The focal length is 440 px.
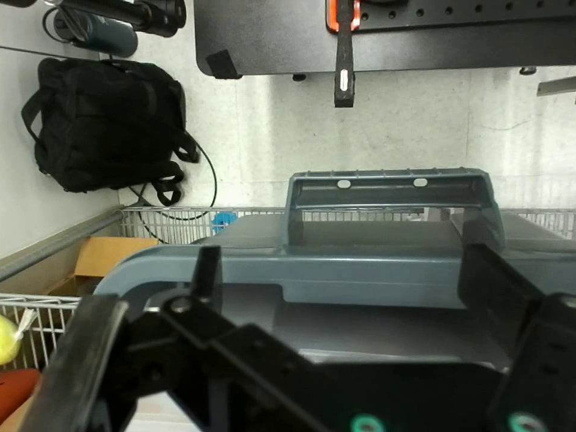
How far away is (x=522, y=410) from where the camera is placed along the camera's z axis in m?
0.073

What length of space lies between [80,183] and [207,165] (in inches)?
15.36

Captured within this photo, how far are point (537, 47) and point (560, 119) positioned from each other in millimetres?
812

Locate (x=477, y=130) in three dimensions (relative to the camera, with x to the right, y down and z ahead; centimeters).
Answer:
(48.0, -21.7, 114.4)

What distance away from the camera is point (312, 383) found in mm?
79

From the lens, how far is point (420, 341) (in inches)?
11.68

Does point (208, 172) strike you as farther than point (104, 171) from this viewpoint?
Yes

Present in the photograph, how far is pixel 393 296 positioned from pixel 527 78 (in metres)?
1.055

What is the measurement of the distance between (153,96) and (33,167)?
325mm

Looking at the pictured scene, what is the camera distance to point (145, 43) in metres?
1.226

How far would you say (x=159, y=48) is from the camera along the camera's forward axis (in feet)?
4.009

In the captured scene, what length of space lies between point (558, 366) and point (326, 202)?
249 mm

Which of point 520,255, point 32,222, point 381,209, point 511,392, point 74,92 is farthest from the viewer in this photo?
point 32,222

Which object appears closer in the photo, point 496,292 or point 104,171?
point 496,292

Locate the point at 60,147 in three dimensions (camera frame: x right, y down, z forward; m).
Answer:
(-0.492, -0.147, 0.924)

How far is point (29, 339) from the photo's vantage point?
67.6 centimetres

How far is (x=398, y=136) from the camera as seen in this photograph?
1179 mm

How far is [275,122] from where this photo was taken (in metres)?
1.218

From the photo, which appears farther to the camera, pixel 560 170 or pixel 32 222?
pixel 560 170

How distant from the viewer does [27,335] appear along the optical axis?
675 millimetres

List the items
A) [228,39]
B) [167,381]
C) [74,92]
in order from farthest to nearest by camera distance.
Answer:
[74,92], [228,39], [167,381]

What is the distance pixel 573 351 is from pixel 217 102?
1.222m

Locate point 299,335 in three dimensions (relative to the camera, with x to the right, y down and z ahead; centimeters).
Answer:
(0.8, 8.5, 31.1)
